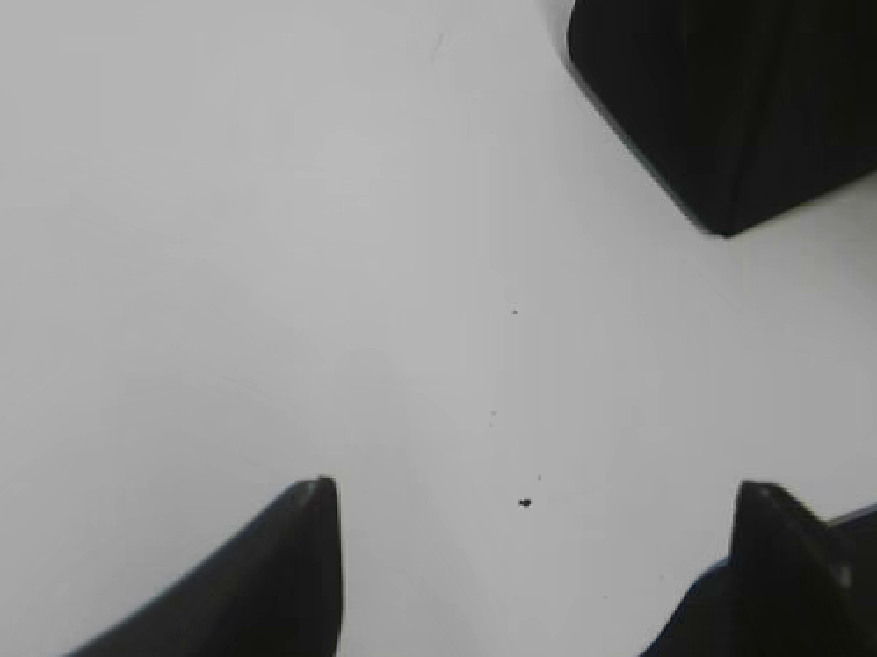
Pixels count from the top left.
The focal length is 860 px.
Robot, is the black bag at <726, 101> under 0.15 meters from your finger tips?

no

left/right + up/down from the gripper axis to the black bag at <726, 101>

right 0.089 meters, up 0.027 meters

